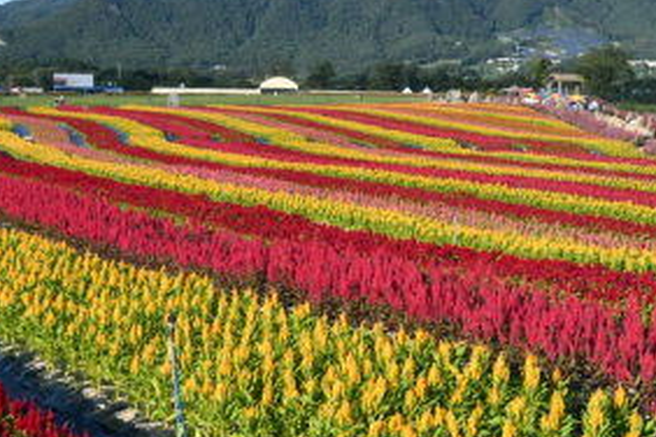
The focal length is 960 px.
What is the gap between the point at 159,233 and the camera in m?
16.8

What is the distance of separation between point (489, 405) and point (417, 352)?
5.33ft

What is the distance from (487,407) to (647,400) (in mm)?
1733

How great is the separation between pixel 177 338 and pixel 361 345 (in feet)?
6.65

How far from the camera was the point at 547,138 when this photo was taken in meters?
47.1

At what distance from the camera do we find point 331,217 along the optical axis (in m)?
22.2

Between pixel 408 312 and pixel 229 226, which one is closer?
pixel 408 312

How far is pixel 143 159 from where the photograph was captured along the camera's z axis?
36763 mm

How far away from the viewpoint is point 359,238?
1653cm

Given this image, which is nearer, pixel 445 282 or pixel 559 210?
pixel 445 282

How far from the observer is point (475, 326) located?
10278 mm

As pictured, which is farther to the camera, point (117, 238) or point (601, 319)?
point (117, 238)

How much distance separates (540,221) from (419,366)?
1178 cm

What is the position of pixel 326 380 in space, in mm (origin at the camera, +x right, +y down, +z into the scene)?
(14, 1352, 8261)

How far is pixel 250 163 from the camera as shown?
33.5 m

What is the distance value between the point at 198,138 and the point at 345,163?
623 inches

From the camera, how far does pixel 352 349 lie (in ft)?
31.4

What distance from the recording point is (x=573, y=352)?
910cm

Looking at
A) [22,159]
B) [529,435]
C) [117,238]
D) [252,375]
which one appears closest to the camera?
[529,435]

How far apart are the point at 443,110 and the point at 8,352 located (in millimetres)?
61682

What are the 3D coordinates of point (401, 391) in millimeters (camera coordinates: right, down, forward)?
(651, 1501, 8434)

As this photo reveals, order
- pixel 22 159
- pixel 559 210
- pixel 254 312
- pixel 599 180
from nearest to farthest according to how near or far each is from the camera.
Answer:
pixel 254 312
pixel 559 210
pixel 599 180
pixel 22 159

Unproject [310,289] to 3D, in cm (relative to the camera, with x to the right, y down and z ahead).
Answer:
(-19, 93, 1300)
